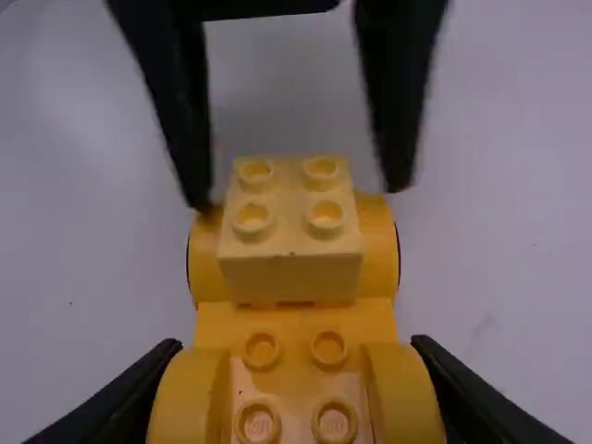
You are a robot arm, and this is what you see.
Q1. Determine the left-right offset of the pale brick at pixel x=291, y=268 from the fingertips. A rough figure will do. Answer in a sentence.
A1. My estimate is 2 mm left.

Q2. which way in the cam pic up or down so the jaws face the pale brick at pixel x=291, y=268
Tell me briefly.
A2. Up, as the camera sees it.

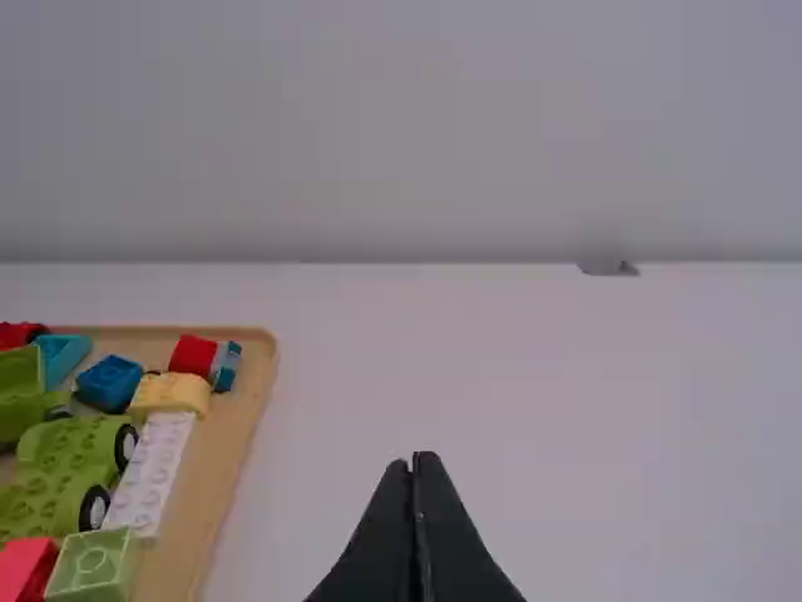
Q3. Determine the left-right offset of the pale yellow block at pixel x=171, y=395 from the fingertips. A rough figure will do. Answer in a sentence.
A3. My estimate is 172 mm left.

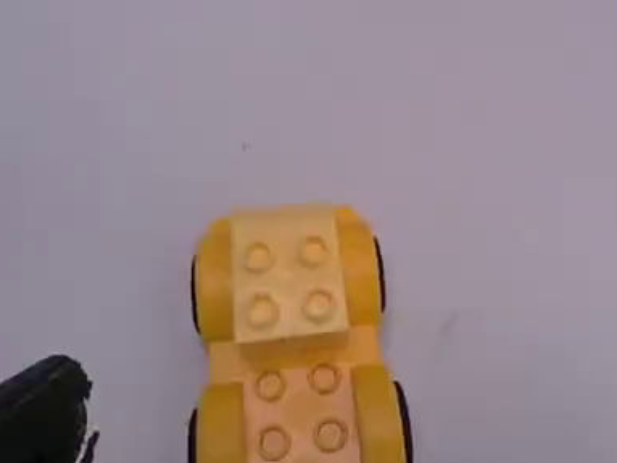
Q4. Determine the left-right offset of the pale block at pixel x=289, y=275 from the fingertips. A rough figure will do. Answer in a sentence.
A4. My estimate is 29 mm left.

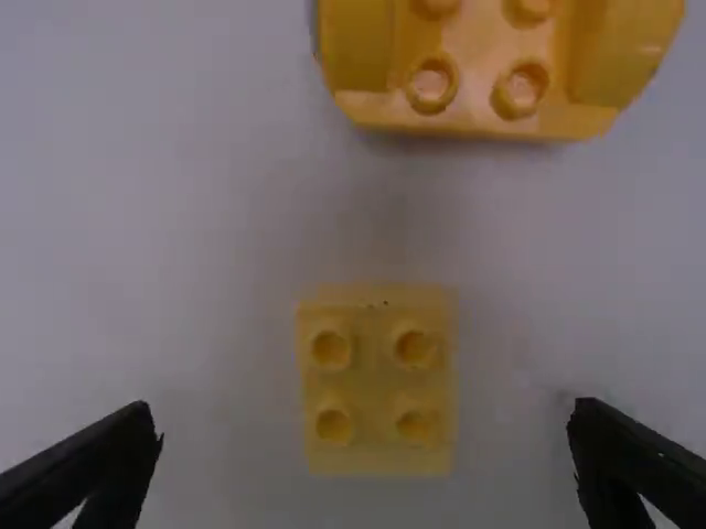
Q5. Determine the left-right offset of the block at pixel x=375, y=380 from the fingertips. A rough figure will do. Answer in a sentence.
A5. My estimate is 2 mm right.

